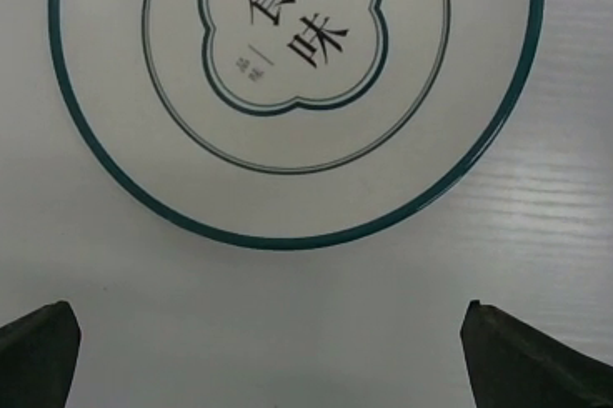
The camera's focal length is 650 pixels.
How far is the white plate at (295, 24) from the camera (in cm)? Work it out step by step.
Physical size ≈ 18.3 cm
Opposite edges: (52, 43), (535, 43)
Apparent size = 535 - 52 = 483 px
Depth = focal length * physical size / apparent size = 650 * 18.3 / 483 = 24.6 cm
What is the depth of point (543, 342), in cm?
11.4
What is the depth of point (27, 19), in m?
0.266
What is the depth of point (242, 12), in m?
0.250
